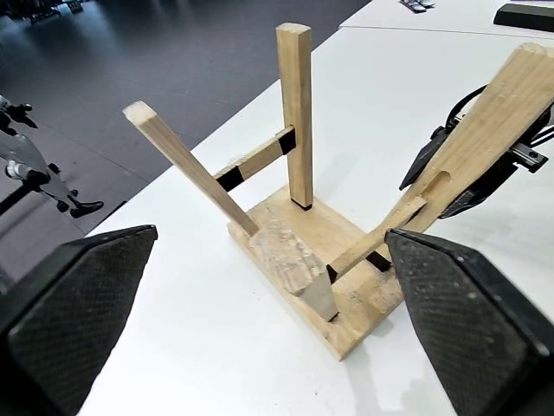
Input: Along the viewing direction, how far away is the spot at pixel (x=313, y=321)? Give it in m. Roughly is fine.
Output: 0.30 metres
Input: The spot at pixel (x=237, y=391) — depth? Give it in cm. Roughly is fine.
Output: 28 centimetres
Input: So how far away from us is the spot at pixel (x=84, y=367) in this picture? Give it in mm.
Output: 63 millimetres
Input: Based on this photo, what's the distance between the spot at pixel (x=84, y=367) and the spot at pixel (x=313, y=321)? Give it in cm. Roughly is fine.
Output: 26 centimetres
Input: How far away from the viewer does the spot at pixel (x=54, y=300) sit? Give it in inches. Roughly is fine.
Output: 2 inches
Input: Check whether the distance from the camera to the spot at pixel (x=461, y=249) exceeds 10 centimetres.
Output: nope
